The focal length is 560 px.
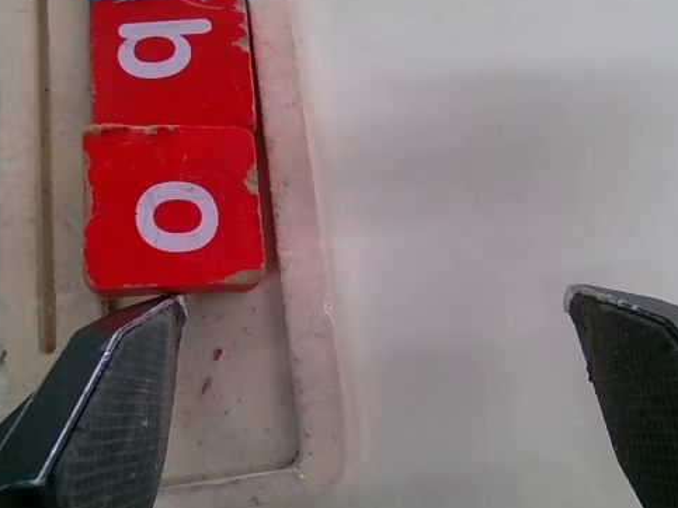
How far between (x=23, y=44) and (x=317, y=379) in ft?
0.300

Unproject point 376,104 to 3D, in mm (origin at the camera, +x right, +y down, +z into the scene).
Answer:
(8, -33, 122)

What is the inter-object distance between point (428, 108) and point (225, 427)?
7.9cm

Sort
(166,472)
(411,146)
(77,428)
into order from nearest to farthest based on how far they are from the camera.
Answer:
(77,428) < (166,472) < (411,146)

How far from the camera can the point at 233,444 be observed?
0.329 feet

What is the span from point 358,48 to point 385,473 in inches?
3.55

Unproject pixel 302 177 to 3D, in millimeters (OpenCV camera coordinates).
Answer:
(-7, -16, 113)

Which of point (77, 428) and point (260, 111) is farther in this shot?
point (260, 111)

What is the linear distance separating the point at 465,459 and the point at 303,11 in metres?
0.102

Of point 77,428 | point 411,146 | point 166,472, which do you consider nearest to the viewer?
point 77,428

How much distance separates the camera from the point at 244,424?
10.1 cm

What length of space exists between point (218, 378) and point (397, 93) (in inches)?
2.82

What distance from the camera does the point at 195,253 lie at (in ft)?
0.326

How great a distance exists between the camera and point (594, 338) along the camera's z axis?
92 millimetres

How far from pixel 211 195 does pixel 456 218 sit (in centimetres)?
5.1

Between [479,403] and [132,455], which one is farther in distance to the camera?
[479,403]

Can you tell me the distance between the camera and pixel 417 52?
12.7cm

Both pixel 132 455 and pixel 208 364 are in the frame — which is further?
pixel 208 364

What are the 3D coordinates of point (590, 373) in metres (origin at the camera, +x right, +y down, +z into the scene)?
(0.046, 0.022, 0.101)

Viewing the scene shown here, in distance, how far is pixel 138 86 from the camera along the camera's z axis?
0.110 metres

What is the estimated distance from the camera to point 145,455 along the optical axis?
0.075 m

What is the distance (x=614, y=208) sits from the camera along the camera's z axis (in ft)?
0.398

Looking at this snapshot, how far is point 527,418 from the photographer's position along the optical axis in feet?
0.348
